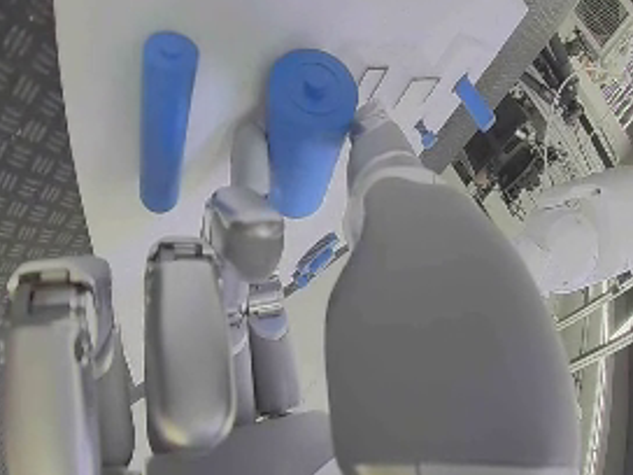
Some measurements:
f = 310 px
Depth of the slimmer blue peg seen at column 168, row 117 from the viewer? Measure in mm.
Roughly 74 mm from the viewpoint.
